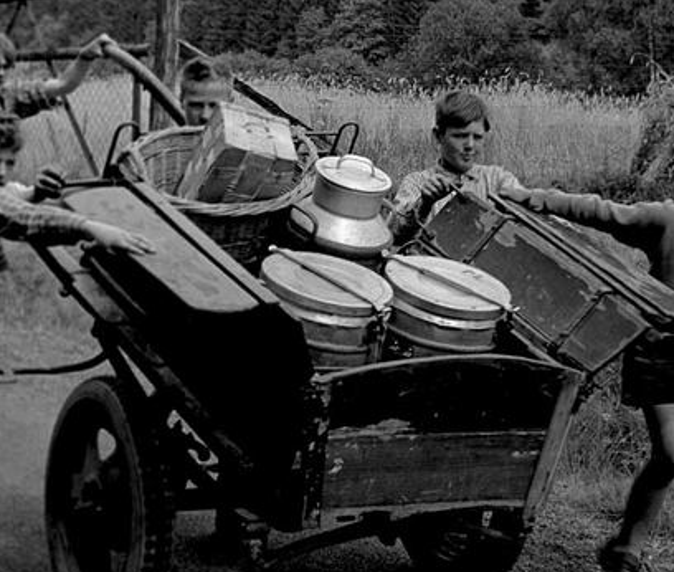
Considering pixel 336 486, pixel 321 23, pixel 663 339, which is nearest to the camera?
pixel 336 486

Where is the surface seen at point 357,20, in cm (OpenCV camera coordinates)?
(13, -173, 918)

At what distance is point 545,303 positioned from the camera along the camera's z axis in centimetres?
449

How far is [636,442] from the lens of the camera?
685 cm

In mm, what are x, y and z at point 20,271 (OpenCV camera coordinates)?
(-1992, -92, 9021)

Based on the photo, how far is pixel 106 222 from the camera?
4.24 m

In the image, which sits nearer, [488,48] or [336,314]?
[336,314]

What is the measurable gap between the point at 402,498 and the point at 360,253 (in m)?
1.01

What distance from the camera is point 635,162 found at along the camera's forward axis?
403 inches

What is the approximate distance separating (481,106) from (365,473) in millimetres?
1826

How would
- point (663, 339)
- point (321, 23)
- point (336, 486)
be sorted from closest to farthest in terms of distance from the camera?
1. point (336, 486)
2. point (663, 339)
3. point (321, 23)

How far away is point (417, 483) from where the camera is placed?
402cm

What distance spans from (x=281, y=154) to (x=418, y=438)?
4.28 feet

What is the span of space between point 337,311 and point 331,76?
18.0 feet

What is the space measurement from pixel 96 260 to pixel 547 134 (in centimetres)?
655

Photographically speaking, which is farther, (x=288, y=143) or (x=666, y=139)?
(x=666, y=139)

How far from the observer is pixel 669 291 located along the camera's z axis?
4.50 metres

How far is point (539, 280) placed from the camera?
178 inches

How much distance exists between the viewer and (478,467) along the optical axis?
412 centimetres

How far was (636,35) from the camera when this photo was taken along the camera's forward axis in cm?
2080

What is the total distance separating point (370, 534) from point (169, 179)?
5.87 ft

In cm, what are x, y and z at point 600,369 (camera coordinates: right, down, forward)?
(80, 25, 433)

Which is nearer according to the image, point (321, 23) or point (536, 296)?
point (536, 296)
